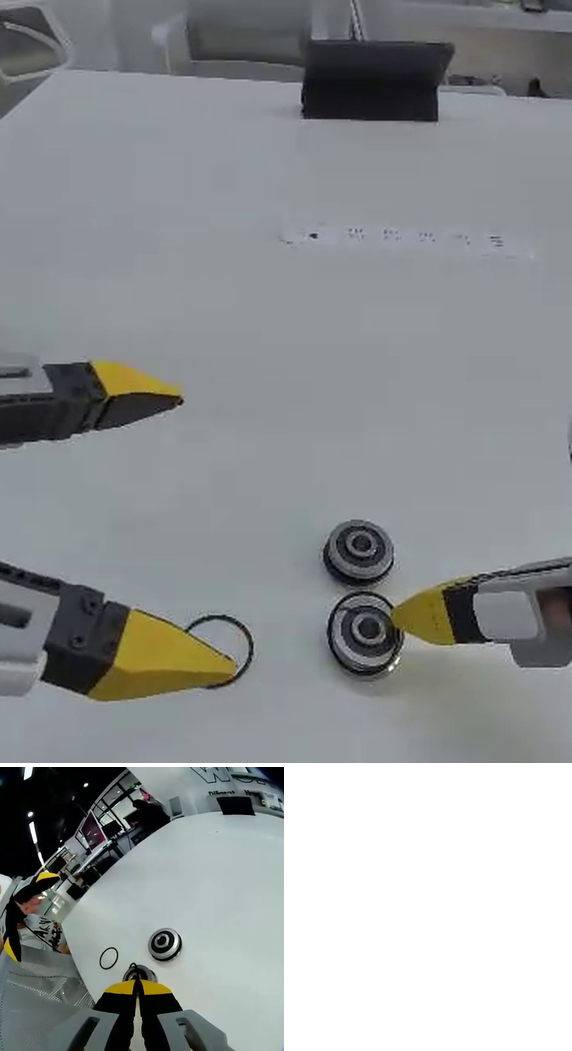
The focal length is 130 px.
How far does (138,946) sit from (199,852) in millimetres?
285

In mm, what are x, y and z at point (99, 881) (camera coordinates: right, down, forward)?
(-195, -127, 548)

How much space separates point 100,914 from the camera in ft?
1.067

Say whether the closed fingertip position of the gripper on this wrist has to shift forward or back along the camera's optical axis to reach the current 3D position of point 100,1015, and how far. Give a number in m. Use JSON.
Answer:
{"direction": "back", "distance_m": 0.077}

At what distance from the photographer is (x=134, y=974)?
13.7 centimetres

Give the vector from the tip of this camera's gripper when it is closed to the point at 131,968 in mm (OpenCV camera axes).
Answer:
(-14, 5, 24)

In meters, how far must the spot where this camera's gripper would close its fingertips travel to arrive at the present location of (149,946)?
0.043

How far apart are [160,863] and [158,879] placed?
9.0cm

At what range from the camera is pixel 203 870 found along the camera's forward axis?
231mm

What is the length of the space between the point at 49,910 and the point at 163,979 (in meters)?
5.163

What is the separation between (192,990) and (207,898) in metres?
0.136

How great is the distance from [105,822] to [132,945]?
4477mm

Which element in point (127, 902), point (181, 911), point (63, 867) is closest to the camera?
point (181, 911)

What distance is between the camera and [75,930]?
0.357 m

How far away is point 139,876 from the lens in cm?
35.7

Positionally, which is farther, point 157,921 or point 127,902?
point 127,902

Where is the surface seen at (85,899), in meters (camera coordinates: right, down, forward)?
(-0.235, -0.044, 0.490)

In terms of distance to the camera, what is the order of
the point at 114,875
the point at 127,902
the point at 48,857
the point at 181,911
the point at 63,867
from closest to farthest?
the point at 181,911
the point at 127,902
the point at 114,875
the point at 63,867
the point at 48,857

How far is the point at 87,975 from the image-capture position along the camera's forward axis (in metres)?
0.196

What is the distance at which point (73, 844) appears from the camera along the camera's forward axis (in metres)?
4.115

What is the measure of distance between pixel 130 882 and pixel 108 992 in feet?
1.046

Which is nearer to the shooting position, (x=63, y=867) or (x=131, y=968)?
(x=131, y=968)

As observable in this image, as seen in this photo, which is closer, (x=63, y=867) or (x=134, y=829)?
(x=134, y=829)

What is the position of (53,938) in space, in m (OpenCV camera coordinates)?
(-0.515, 0.164, 0.576)

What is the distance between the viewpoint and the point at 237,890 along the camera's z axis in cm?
15.6

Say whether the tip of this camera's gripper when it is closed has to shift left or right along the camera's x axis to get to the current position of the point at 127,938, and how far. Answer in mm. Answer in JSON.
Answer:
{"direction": "left", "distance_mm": 26}

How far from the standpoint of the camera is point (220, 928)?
0.136 m
